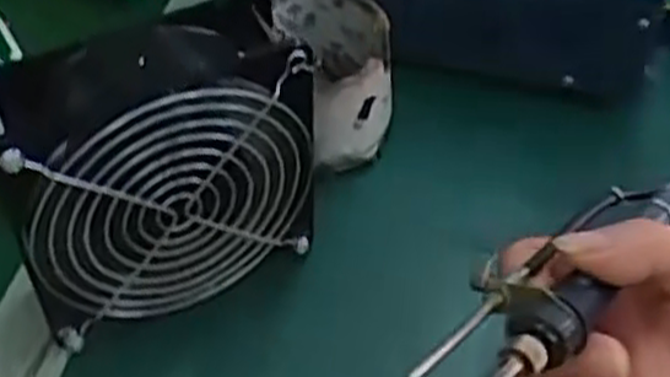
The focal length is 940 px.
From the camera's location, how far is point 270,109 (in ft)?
1.113

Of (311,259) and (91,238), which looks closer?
(91,238)

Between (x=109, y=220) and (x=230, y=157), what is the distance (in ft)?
0.161

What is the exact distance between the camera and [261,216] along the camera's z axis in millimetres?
381

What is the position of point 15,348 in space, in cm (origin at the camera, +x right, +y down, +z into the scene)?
(-13.0, 6.5, 37.8)

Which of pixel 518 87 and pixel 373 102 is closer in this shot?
pixel 373 102

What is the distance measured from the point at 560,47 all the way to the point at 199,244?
0.727 ft

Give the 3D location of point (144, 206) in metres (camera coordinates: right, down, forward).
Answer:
(-0.069, 0.007, 0.340)

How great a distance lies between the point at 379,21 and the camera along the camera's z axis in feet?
1.468

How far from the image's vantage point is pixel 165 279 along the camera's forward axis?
1.232 feet

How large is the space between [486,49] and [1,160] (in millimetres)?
258

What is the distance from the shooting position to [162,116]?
0.320 metres

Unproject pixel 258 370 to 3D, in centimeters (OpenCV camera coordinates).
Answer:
(-3.1, 7.3, 37.6)

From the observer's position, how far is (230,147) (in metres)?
0.343

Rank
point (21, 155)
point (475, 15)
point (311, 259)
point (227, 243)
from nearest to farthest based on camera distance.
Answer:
point (21, 155), point (227, 243), point (311, 259), point (475, 15)

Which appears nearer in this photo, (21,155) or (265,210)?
(21,155)

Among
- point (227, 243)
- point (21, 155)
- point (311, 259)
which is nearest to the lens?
point (21, 155)

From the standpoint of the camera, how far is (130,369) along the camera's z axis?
1.222 feet

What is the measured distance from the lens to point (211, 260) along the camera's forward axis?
381 millimetres

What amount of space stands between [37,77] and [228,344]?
12.9 cm

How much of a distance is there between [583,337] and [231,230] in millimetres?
145

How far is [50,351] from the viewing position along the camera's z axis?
37.5 cm

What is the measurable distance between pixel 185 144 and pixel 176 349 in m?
0.092
